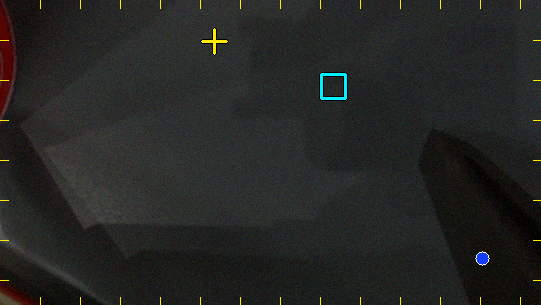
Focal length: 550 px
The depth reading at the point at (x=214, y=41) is 0.14 metres.
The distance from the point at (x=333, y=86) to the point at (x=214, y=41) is 0.03 metres.
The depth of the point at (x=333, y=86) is 0.14 metres.
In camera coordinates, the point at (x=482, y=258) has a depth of 0.11 metres.
